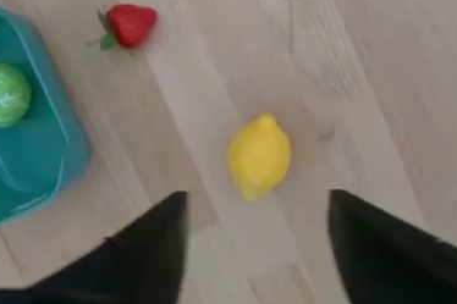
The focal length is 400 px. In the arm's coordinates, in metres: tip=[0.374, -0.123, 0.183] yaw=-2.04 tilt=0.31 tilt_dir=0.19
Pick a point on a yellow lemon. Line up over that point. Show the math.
Yellow lemon: at (259, 149)
Going straight down, the gripper lands at: (281, 138)
Error right in the picture ≈ -0.013 m
Error up in the picture ≈ -0.007 m
Picture right, in the arm's axes = (cos(yaw), sin(yaw)) = (cos(-2.04), sin(-2.04)) = (-0.452, -0.892)
Picture up, in the arm's axes = (-sin(yaw), cos(yaw)) = (0.892, -0.452)
Move = error right * picture right + error up * picture up = -0.013 * (-0.452, -0.892) + (-0.007) * (0.892, -0.452) = (0.000, 0.015) m
New position = tip + move = (0.374, -0.123) + (0.000, 0.015) = (0.374, -0.108) m
Length of the move = sqrt(0.000^2 + 0.015^2) = 0.015 m
Already lined up (within 0.02 m)? 0.015 < 0.02, so yes
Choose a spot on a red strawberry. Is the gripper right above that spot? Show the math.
Red strawberry: at (128, 20)
Going straight down, the gripper lands at: (281, 138)
Error right in the picture ≈ -0.105 m
Error up in the picture ≈ 0.080 m
Picture right, in the arm's axes = (cos(yaw), sin(yaw)) = (cos(-2.04), sin(-2.04)) = (-0.452, -0.892)
Picture up, in the arm's axes = (-sin(yaw), cos(yaw)) = (0.892, -0.452)
Move = error right * picture right + error up * picture up = -0.105 * (-0.452, -0.892) + 0.080 * (0.892, -0.452) = (0.119, 0.057) m
New position = tip + move = (0.374, -0.123) + (0.119, 0.057) = (0.493, -0.066) m
Length of the move = sqrt(0.119^2 + 0.057^2) = 0.132 m
Lined up (within 0.02 m)? 0.132 >= 0.02, so no
